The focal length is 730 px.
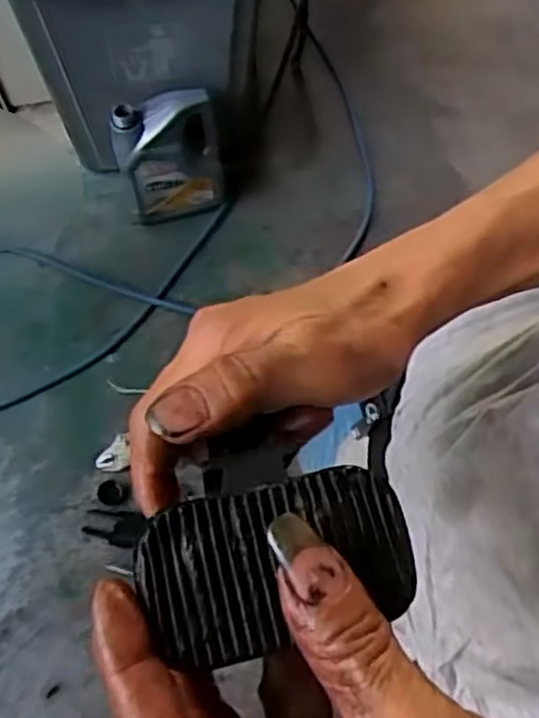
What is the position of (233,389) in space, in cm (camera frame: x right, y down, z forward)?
(-1.2, 1.0, 24.0)

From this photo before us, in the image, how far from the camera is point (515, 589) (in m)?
0.35

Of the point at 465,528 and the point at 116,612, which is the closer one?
the point at 116,612

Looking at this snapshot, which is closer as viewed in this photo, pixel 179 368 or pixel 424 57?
pixel 179 368

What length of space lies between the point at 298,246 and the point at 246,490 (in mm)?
1310

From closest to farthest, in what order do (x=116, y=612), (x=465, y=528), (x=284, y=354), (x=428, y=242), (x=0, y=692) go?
(x=116, y=612)
(x=284, y=354)
(x=428, y=242)
(x=465, y=528)
(x=0, y=692)

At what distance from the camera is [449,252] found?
300mm

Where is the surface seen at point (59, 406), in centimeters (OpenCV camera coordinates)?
(-38.7, 8.7, 133.9)

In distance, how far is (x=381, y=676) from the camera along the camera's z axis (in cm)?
18.8

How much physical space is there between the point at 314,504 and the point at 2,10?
4.514 feet

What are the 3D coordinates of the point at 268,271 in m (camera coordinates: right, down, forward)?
(-0.003, -0.177, 1.476)

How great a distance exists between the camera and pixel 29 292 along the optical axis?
1428 millimetres

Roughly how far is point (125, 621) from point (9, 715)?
112.9 cm

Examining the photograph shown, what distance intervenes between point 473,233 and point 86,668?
111.8 cm

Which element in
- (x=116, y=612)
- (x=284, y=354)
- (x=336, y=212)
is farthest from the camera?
(x=336, y=212)

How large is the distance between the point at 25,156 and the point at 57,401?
53.1cm

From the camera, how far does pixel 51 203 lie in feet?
5.09

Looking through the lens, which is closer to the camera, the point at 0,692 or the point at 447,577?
the point at 447,577

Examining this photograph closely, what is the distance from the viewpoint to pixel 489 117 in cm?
165.3

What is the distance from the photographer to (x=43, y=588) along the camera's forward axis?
1227 millimetres

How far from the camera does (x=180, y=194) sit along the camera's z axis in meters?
1.42

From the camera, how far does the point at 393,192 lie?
1.62 meters

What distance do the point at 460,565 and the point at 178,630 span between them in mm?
217
